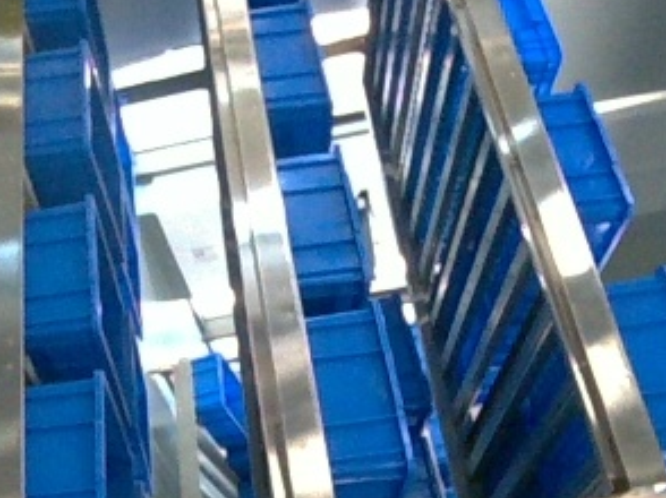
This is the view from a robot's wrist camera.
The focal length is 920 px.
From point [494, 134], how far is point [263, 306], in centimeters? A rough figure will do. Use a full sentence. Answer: The Euclidean distance from point [494, 134] to point [263, 306] measures 64 centimeters.
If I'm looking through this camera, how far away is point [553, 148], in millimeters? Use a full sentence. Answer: Looking through the camera, point [553, 148] is about 1925 millimeters away.
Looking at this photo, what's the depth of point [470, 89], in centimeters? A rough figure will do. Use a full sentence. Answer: The z-distance from the camera to point [470, 89] is 220 centimeters.
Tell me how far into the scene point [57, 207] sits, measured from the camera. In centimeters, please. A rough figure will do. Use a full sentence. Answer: Seen from the camera, point [57, 207] lies at a depth of 214 centimeters.
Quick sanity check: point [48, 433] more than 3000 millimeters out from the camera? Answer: no
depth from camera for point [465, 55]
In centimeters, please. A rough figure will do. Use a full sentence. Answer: Point [465, 55] sits 218 centimeters from the camera.
